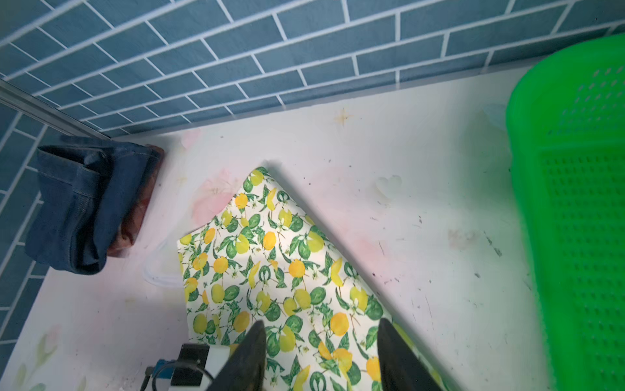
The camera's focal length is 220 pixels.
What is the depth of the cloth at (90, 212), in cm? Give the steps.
Physical span ≈ 24.5 cm
Edges: (83, 273), (100, 139)
Apparent span = √((100 − 83)² + (273 − 139)²) = 135 px
Distance = focal length × physical span / apparent span = 220 × 24.5 / 135 = 39.9 cm
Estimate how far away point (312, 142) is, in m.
0.366
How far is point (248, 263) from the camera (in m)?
0.319
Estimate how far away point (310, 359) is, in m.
0.256
